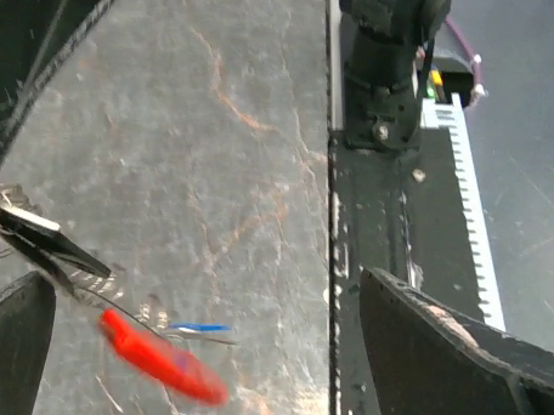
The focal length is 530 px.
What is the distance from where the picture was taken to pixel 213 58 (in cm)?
57.5

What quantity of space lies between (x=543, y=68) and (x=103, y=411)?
54.6cm

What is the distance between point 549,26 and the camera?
2.069ft

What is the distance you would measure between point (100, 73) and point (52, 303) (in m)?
0.463

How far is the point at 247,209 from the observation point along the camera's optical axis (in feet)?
1.531

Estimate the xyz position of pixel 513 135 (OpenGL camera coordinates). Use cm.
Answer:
(22.3, 6.9, -53.3)

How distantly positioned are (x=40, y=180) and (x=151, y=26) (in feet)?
0.787

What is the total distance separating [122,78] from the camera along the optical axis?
1.801 feet

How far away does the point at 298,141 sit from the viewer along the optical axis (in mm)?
515

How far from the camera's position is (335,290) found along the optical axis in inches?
16.85

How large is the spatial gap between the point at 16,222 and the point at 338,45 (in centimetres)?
52.3

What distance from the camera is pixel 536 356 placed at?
0.093 metres

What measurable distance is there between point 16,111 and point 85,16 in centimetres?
2.8

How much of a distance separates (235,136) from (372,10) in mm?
165

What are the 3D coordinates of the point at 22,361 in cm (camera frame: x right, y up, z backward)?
(-6.0, -3.6, -11.6)

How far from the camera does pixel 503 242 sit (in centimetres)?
46.3

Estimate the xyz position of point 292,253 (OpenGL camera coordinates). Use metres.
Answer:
(0.011, -0.038, -0.445)

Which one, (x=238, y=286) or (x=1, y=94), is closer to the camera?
(x=1, y=94)

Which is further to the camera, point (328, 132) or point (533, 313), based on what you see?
point (328, 132)

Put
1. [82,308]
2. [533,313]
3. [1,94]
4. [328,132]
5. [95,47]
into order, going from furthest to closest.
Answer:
[95,47], [328,132], [533,313], [82,308], [1,94]

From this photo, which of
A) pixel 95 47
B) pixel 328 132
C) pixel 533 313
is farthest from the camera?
pixel 95 47

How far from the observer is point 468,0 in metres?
0.653

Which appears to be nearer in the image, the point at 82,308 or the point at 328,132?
the point at 82,308
